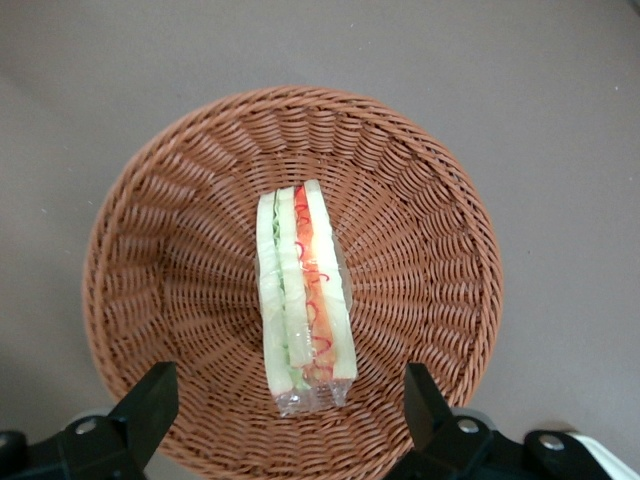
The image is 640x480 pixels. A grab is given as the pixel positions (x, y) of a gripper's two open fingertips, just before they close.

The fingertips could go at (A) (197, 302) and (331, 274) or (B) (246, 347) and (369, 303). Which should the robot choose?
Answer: B

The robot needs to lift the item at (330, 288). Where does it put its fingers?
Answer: [[251, 325], [362, 296]]

